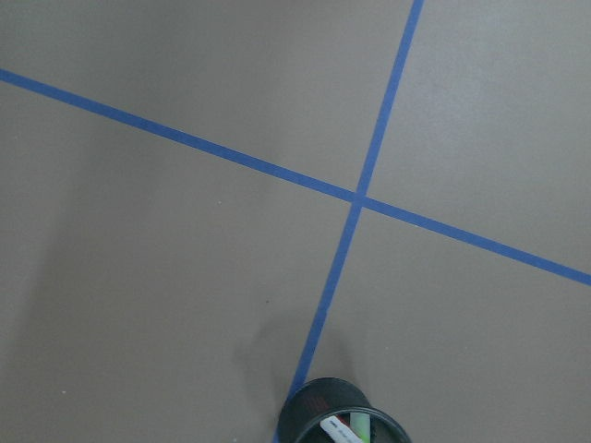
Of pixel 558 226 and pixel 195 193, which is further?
pixel 558 226

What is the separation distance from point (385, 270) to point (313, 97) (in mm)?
174

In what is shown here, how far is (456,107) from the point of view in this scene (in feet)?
1.357

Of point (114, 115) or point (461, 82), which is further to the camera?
point (461, 82)

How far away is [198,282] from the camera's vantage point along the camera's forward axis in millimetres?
372

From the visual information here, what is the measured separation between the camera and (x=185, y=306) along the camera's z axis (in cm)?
36.8

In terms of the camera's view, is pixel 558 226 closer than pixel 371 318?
No

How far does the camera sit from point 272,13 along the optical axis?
0.409 m

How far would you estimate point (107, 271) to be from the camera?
0.366 m

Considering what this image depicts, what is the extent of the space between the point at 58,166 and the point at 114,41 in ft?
0.412

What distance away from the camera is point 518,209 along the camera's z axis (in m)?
0.406

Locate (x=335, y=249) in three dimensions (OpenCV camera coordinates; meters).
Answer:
(0.036, 0.024, 0.386)

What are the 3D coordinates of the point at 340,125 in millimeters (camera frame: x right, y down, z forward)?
(42, -91, 401)

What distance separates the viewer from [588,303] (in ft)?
1.316

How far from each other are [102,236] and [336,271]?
0.206m

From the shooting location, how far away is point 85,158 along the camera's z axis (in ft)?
1.236

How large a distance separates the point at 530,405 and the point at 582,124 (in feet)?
0.904

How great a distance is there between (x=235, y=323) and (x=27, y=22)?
13.02 inches

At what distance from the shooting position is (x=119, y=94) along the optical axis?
386 mm

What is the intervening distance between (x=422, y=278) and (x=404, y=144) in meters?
0.126

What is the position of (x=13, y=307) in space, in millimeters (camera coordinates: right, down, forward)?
(-235, 70, 356)
